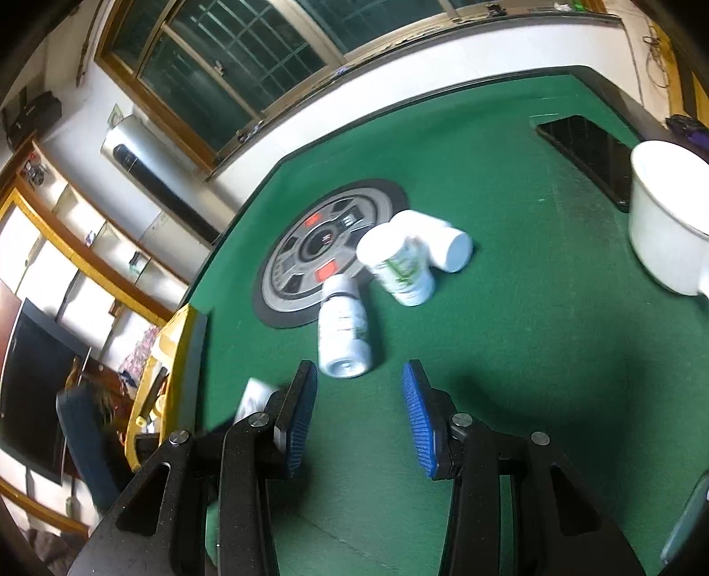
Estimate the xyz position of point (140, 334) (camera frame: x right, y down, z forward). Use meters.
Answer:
(-1.621, 0.254, 1.565)

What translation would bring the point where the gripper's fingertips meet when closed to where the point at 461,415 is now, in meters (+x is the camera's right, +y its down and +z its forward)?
(0.033, 0.001, -0.049)

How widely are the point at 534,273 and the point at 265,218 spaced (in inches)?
19.35

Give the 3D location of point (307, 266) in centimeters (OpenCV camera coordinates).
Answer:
(-5.8, -4.0, 31.5)

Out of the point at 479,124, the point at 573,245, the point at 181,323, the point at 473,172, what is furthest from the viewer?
the point at 181,323

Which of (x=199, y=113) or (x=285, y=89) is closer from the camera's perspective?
(x=285, y=89)

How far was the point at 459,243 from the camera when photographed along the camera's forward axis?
7.33 inches

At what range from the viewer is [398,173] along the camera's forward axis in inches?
12.80

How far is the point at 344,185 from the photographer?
389 millimetres

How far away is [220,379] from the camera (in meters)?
0.300

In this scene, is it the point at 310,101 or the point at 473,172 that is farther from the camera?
the point at 310,101

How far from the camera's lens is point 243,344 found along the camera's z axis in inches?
12.15

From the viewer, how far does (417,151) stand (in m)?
0.336

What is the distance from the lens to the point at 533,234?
174mm

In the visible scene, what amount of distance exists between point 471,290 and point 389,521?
16.4 centimetres

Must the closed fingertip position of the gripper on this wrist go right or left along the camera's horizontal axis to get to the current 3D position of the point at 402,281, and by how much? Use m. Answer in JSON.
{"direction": "right", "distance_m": 0.029}

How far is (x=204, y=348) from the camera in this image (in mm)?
369

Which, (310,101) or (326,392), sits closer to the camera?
(326,392)

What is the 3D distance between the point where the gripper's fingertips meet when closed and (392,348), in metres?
0.070

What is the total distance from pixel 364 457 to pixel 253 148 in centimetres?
179.8

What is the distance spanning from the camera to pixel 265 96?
4.230 feet

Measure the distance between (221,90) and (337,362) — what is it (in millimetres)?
1944

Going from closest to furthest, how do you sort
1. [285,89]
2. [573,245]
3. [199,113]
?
[573,245], [285,89], [199,113]

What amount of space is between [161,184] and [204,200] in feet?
1.200

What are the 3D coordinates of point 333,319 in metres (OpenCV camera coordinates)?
(-0.018, 0.013, 0.200)

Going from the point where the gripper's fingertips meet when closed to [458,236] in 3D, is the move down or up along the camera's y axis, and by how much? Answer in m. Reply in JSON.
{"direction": "up", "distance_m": 0.082}

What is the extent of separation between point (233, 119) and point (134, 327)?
5.402 feet
